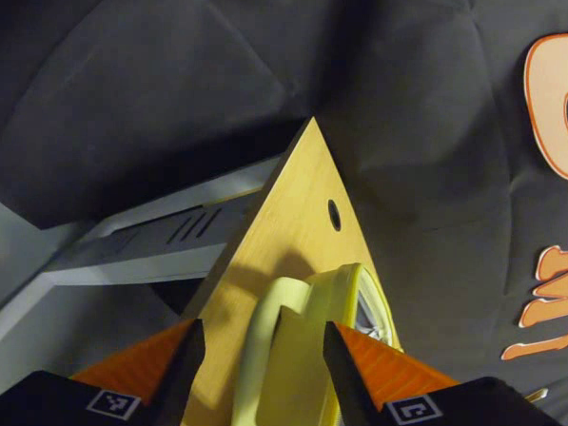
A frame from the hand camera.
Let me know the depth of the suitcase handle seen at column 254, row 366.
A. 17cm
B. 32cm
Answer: A. 17cm
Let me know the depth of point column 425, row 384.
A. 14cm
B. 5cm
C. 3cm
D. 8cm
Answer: D. 8cm
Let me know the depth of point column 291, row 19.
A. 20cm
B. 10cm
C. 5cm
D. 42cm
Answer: D. 42cm
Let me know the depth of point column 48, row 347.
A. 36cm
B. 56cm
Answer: B. 56cm
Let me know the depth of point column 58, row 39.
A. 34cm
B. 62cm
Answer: A. 34cm
